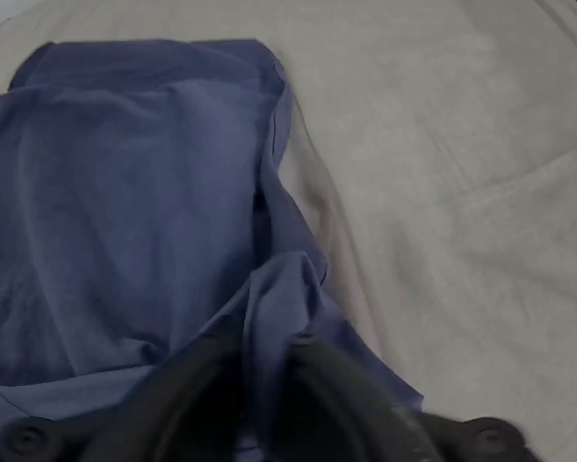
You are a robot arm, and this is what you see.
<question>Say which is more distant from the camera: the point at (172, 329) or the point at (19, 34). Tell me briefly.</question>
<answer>The point at (19, 34) is the more distant one.</answer>
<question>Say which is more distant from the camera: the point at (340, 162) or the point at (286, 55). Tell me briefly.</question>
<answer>The point at (286, 55) is the more distant one.</answer>
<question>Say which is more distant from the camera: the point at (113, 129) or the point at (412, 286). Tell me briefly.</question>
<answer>The point at (113, 129) is the more distant one.</answer>
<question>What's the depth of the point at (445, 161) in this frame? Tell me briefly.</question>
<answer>Approximately 15.8 centimetres.</answer>
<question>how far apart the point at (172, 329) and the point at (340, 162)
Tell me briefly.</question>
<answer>11.7 centimetres or so.</answer>
